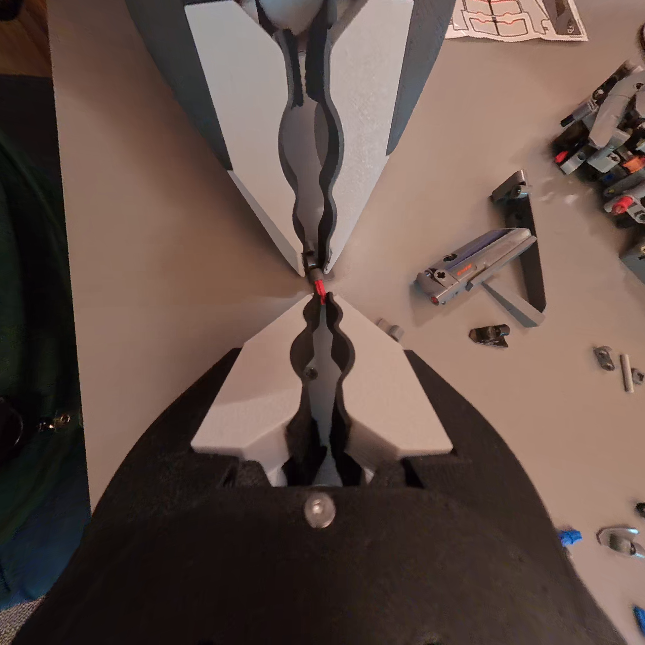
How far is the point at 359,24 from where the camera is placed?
80 mm

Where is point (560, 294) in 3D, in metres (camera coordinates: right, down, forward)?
(0.158, -0.019, 0.179)

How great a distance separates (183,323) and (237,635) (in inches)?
5.15

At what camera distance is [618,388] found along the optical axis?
0.173 meters

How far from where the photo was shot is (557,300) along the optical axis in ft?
0.584

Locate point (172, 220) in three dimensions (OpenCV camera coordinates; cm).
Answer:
(-8.4, -5.7, 15.2)

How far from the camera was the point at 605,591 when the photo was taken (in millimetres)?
150

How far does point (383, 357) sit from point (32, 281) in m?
0.185

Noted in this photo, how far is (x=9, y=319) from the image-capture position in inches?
5.02

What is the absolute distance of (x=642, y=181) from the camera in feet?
0.567

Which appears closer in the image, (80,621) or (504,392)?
(80,621)

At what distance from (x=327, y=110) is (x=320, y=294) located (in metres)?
0.081

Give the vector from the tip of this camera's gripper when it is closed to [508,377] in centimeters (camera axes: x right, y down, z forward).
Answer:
(11.3, 4.8, 1.2)

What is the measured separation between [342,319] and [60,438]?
180 millimetres

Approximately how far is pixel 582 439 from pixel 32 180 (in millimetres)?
365

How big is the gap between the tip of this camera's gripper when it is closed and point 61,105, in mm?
183

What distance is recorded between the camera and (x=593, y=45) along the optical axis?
22.2 centimetres

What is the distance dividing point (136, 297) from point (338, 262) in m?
0.111

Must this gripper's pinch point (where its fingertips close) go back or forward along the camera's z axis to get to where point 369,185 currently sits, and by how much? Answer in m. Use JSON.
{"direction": "back", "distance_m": 0.037}

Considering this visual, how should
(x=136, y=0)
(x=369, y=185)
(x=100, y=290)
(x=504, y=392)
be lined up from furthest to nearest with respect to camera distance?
(x=504, y=392)
(x=100, y=290)
(x=369, y=185)
(x=136, y=0)

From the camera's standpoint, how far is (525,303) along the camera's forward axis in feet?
0.543

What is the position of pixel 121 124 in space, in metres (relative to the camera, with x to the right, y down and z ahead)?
(-0.116, -0.114, 0.156)

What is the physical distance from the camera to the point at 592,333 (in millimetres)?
177

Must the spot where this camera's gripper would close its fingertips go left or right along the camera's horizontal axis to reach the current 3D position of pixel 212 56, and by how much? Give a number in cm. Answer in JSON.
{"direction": "left", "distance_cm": 3.3}

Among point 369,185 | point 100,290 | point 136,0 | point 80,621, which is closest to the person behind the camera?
point 80,621

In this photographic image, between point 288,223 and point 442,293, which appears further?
point 442,293

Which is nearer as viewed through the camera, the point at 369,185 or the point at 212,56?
the point at 212,56
